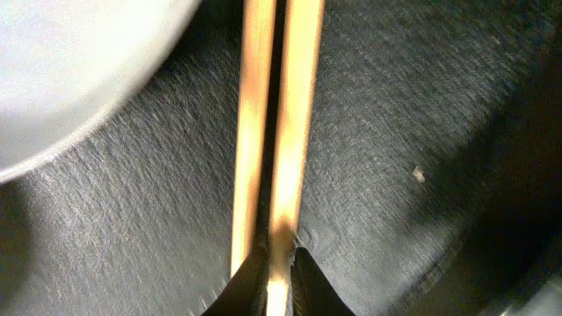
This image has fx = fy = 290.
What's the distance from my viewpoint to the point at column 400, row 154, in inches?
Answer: 3.5
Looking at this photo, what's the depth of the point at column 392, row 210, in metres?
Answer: 0.097
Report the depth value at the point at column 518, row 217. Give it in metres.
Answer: 0.093
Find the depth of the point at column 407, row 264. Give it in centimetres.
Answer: 10.6
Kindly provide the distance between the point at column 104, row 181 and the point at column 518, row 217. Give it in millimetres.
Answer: 133
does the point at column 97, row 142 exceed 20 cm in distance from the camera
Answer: No
